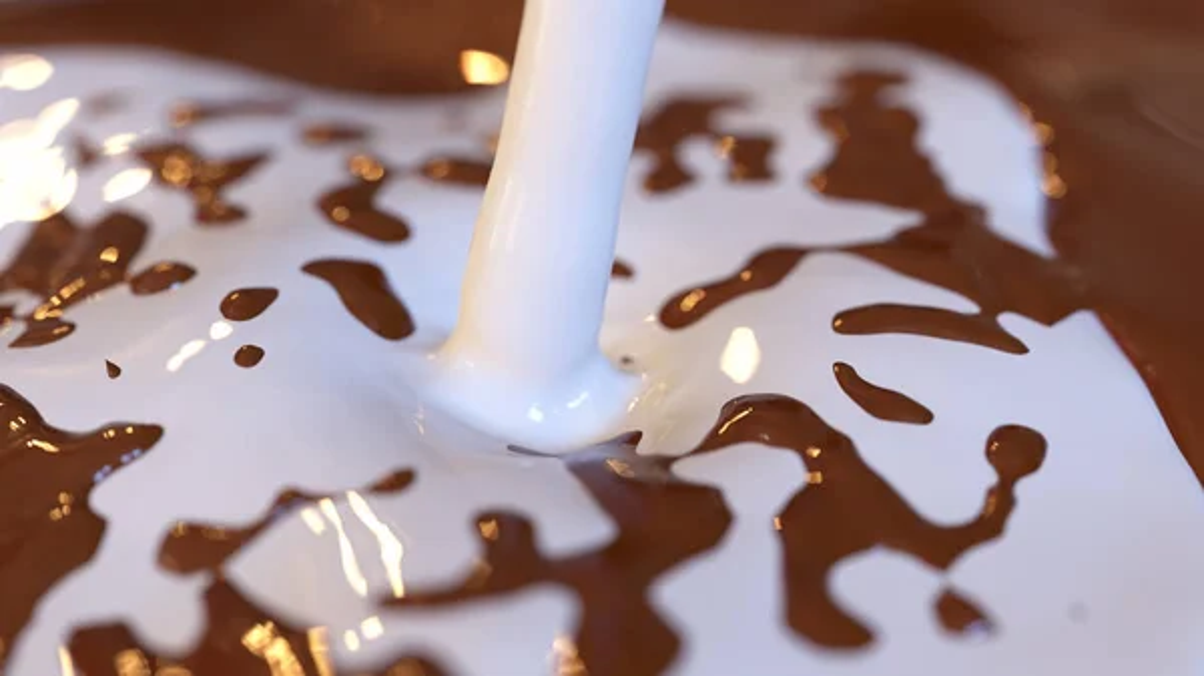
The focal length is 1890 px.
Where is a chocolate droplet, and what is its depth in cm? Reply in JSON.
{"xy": [366, 295], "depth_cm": 23.2}
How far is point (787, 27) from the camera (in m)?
0.301
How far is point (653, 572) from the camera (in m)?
0.197
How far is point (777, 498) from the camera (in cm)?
20.6
